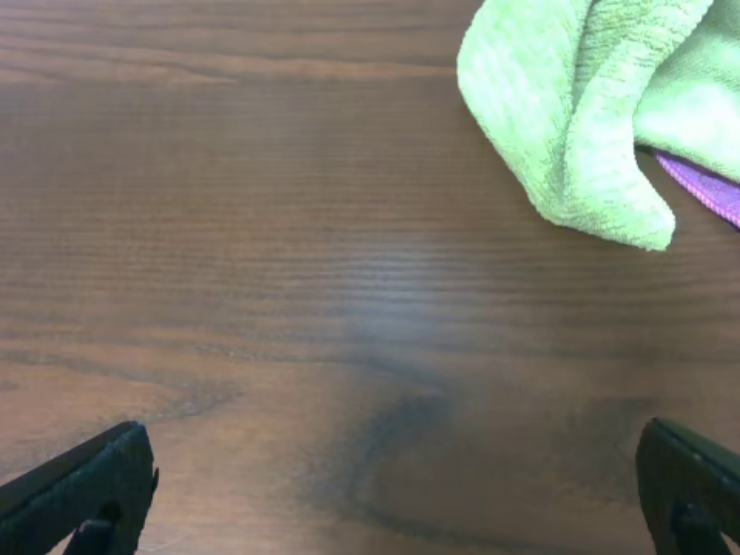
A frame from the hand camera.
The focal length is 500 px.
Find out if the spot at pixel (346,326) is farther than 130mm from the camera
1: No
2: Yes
2: Yes
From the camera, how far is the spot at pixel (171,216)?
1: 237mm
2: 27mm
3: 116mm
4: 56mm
1: 237mm
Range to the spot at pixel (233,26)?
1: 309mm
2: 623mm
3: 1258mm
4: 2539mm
1: 309mm
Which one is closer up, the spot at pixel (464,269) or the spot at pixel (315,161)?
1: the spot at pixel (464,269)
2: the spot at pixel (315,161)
1: the spot at pixel (464,269)
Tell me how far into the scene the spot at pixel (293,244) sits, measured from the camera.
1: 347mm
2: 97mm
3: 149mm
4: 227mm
4: 227mm
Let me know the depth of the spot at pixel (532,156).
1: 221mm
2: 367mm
1: 221mm
